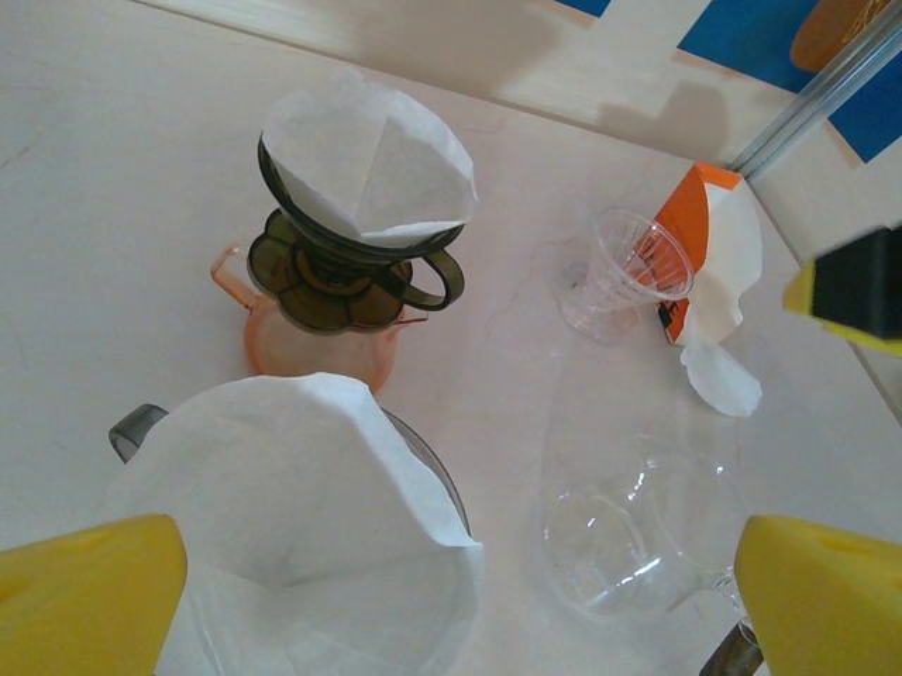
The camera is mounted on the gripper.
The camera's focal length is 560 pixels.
Which direction in the camera image, left or right, would you advise sending the gripper so it ends up farther from the dark dripper at (137, 423)? Answer: Right.
If this photo were converted to a disparity image with closer points shown lighter, which would be darker, the orange server at (319, 358) or the dark dripper at (137, 423)? Answer: The orange server.
Which of the dark dripper at (137, 423) or the orange server at (319, 358) could a straight wire from the camera reach only using the longer length? Answer: The orange server.
